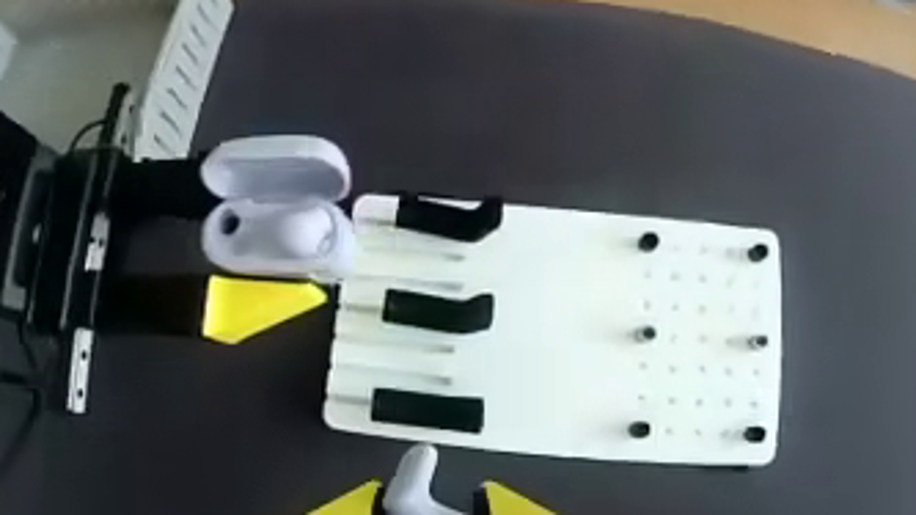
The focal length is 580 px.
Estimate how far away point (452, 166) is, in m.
0.401
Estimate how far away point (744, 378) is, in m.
0.341
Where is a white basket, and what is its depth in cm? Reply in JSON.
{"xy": [39, 50], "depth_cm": 48.5}
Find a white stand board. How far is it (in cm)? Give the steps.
Location: (623, 353)
Edge pixels: (548, 455), (569, 214)
Span in pixels = sqrt((569 - 548)^2 + (455 - 214)^2) = 242 px
Actual span: about 15.6 cm
Depth = focal length * actual span / span in pixels = 580 * 15.6 / 242 = 37.4 cm
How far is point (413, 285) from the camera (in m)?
0.376
